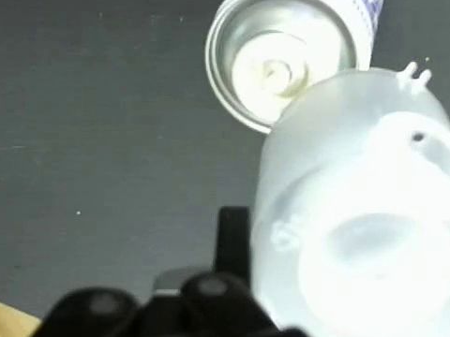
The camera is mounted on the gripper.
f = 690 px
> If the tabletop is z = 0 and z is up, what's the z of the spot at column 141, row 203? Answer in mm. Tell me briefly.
Relative to the tabletop, the height of the spot at column 141, row 203 is 0mm.
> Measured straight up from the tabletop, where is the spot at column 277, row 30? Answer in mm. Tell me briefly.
Measured up from the tabletop, the spot at column 277, row 30 is at 183mm.
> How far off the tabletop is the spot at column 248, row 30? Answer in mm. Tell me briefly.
Measured up from the tabletop, the spot at column 248, row 30 is at 182mm.
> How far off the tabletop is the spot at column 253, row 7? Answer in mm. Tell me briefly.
The spot at column 253, row 7 is 174mm above the tabletop.
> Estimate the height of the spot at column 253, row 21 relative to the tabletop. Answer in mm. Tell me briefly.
Measured up from the tabletop, the spot at column 253, row 21 is at 179mm.
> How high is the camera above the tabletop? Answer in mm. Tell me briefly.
The lens's height over the tabletop is 404mm.
